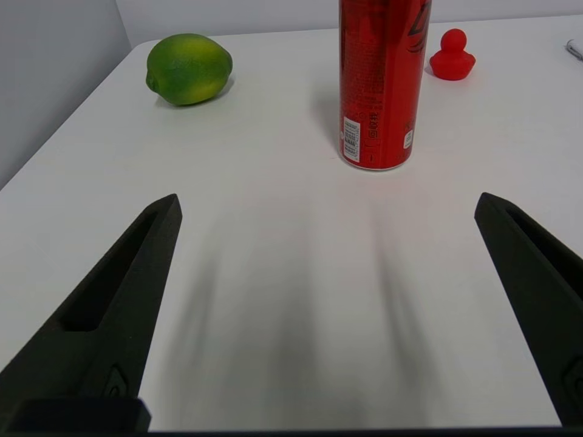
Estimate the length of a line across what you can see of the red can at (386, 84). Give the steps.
Physical size ≈ 5.3 cm
Edges: (340, 84), (419, 84)
Size in the image = 419 - 340 = 79 px
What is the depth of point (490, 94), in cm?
38.8
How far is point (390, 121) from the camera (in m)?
0.275
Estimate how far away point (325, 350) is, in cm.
19.7
